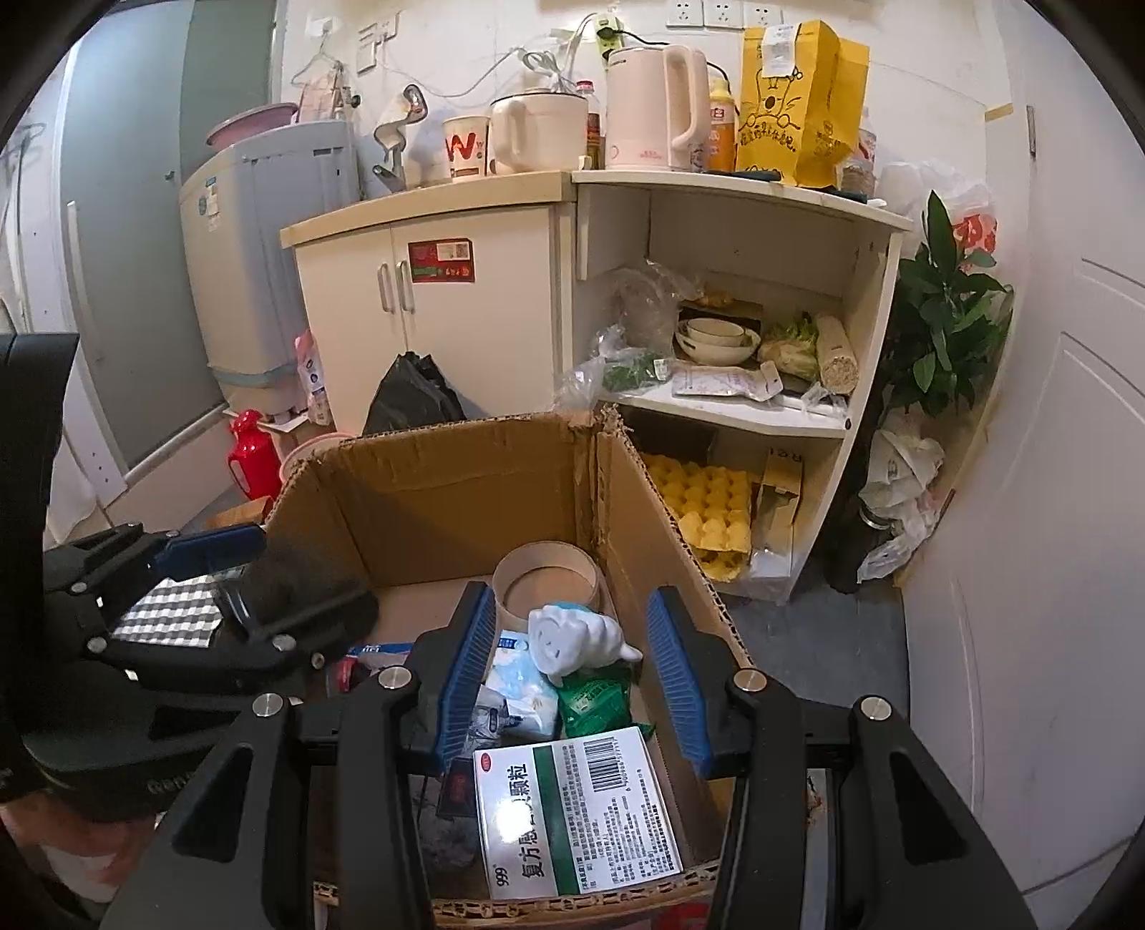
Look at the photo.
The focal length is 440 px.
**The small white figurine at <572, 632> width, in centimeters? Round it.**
6

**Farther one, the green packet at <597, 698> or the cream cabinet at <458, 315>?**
cream cabinet

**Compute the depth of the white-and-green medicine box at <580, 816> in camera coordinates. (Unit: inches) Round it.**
6

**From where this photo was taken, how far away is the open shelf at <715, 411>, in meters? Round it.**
0.67

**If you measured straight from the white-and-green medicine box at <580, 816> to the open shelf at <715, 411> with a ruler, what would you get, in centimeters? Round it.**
62

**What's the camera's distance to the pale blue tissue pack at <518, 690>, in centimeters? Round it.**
26

